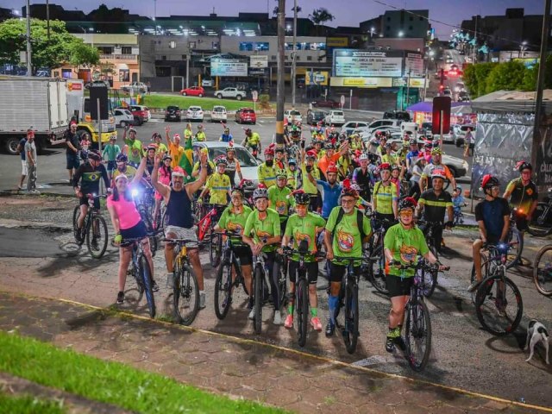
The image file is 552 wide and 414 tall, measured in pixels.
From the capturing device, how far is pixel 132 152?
15.9m

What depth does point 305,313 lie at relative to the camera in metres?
7.58

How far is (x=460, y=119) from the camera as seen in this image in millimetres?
53625

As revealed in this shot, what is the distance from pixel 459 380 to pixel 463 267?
542cm

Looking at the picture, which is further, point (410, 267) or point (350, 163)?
point (350, 163)

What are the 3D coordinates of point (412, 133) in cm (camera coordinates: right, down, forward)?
(977, -527, 4366)

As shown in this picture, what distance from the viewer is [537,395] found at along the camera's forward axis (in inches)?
257

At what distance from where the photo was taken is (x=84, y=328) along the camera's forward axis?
26.1 ft

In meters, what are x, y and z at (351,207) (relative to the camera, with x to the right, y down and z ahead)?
(0.98, 0.01, 7.94)

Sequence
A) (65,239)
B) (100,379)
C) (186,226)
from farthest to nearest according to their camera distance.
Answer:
(65,239), (186,226), (100,379)

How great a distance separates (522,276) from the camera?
11.5 meters

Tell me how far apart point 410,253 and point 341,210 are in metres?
1.07

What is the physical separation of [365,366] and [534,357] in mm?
2222

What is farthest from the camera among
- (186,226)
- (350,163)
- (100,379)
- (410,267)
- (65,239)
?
(350,163)

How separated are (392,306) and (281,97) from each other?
11.9m

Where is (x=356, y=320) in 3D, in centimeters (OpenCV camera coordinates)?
(98, 137, 739)

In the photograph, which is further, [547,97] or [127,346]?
[547,97]

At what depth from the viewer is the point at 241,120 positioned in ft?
184

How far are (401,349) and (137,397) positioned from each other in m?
3.81

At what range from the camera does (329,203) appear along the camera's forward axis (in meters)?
11.3

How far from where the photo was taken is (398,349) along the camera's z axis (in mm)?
7684

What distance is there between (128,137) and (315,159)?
527 cm

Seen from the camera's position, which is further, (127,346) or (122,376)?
(127,346)
